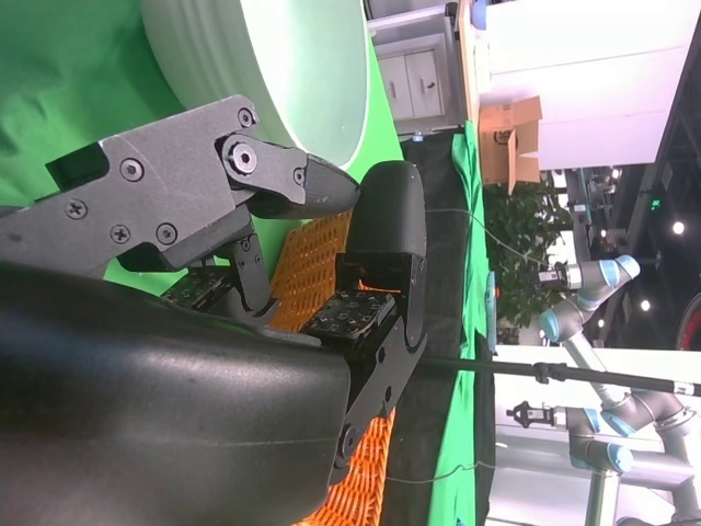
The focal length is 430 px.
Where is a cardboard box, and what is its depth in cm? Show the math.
Position in the image: (507, 125)
Edges: (510, 104), (510, 193)
Span in pixels = 193 - 104 = 89 px
Physical span: about 47.9 cm
Distance = focal length * physical span / span in pixels = 430 * 47.9 / 89 = 231.4 cm
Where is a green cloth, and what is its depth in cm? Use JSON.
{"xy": [454, 492], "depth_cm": 83.4}
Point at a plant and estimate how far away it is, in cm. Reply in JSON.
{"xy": [529, 219], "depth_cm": 443.8}
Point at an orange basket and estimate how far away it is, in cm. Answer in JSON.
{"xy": [305, 273], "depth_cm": 33.4}
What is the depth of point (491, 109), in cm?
233.5
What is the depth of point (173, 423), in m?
0.074
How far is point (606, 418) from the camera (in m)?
1.471
